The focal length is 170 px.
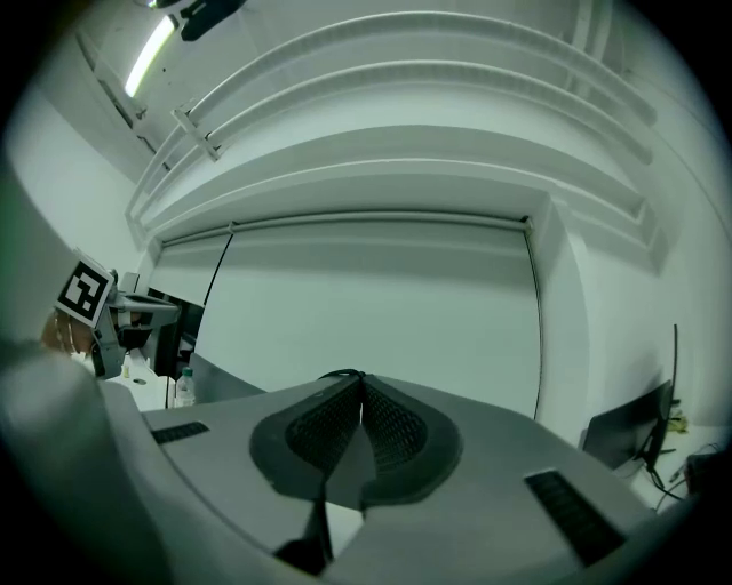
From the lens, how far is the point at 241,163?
78.0 centimetres

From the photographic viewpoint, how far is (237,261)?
36.16 inches

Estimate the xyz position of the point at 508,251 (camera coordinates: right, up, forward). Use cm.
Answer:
(61.5, 17.1, 61.4)

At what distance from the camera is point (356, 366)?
1.949 ft

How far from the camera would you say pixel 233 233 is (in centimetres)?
102.9

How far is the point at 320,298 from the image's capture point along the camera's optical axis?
0.711m

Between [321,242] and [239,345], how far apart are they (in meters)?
0.654

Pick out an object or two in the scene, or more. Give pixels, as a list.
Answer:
- bottle (184, 387)

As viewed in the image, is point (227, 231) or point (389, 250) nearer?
point (389, 250)

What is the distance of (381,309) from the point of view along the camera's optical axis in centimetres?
64.6

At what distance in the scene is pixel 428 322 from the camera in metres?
0.595

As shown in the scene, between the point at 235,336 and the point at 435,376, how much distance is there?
0.927 metres

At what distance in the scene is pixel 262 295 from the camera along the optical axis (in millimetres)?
785

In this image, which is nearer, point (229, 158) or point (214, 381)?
point (214, 381)

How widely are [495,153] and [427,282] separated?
68.5cm

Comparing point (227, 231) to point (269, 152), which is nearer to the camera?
point (269, 152)

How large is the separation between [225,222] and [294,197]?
71.1 centimetres

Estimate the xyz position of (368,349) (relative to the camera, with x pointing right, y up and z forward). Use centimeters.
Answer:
(1.1, -20.8, 60.7)
